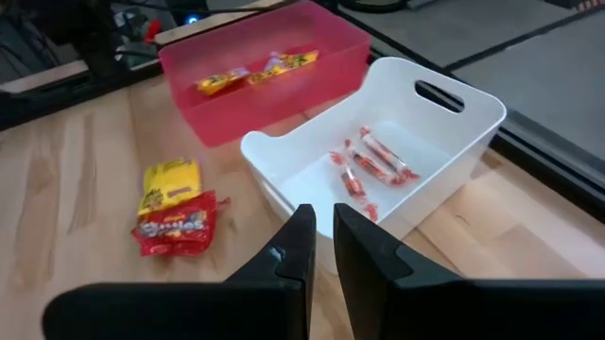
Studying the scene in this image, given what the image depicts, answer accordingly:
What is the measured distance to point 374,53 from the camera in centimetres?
45.6

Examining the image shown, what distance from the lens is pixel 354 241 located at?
8.5cm

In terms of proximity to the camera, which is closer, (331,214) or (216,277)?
(216,277)

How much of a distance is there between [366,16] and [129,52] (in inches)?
94.43

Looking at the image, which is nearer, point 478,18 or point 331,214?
point 331,214

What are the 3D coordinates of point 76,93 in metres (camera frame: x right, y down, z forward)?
(-0.367, -0.124, 0.497)

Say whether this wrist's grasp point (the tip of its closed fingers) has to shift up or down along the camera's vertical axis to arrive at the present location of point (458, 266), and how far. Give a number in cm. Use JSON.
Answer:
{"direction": "down", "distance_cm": 6.1}

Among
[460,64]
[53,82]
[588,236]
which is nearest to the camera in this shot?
[588,236]

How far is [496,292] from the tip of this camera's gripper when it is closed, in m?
0.075

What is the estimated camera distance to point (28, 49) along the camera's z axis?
49.90 inches

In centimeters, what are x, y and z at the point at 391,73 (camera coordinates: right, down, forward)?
(9.6, -10.1, 32.4)

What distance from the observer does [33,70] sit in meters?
1.315

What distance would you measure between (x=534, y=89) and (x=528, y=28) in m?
0.717

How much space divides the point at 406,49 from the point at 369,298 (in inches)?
89.41

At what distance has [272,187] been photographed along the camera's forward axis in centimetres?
23.3

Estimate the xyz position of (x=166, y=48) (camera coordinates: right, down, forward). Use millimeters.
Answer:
(-194, -175, 444)

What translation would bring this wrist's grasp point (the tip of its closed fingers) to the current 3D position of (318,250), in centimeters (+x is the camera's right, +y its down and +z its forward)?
(0.3, 4.5, 13.0)

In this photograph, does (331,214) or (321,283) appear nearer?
(321,283)

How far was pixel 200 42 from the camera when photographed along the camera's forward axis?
1.536ft

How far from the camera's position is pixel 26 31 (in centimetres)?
129.5

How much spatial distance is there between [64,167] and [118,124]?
9.2 centimetres

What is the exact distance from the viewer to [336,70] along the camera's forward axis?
0.385 m

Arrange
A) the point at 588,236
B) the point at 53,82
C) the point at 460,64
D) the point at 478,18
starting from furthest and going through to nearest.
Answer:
the point at 478,18, the point at 460,64, the point at 53,82, the point at 588,236

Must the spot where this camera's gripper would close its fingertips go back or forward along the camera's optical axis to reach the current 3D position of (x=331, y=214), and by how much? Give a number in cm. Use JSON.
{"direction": "forward", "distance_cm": 18.2}

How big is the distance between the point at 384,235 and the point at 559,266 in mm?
245

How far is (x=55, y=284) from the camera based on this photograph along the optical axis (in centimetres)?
28.4

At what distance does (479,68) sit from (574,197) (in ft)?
6.105
